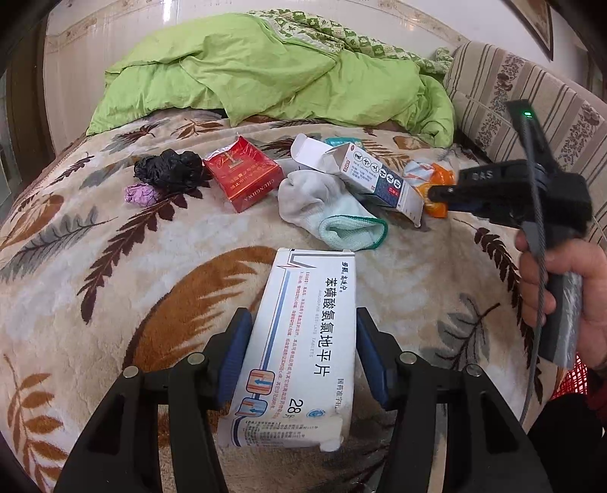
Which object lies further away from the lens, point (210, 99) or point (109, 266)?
point (210, 99)
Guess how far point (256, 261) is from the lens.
Approximately 16.6 cm.
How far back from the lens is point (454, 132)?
That's 58.8 cm.
